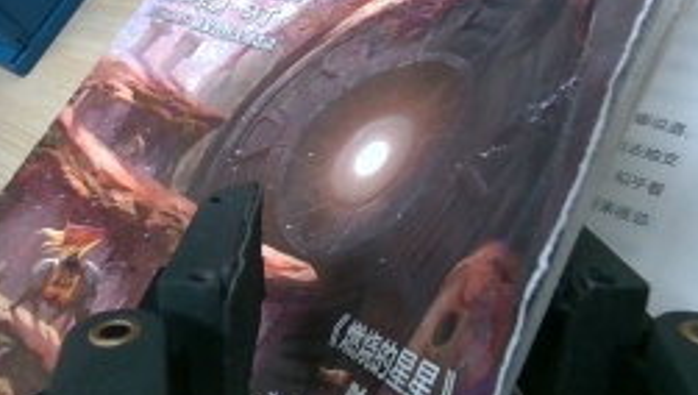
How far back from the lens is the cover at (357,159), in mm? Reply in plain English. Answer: The cover at (357,159) has a depth from the camera of 126 millimeters.
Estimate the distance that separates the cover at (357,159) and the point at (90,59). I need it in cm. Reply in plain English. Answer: The direct distance between the cover at (357,159) and the point at (90,59) works out to 13.4 centimeters.
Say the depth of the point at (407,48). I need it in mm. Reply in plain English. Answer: The point at (407,48) appears at a camera distance of 139 millimeters.
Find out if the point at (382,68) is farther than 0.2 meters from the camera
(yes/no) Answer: no
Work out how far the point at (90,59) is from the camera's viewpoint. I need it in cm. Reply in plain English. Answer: The z-distance from the camera to the point at (90,59) is 21.2 centimeters.
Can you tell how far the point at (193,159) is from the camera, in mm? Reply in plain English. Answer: The point at (193,159) lies at roughly 164 millimeters from the camera.
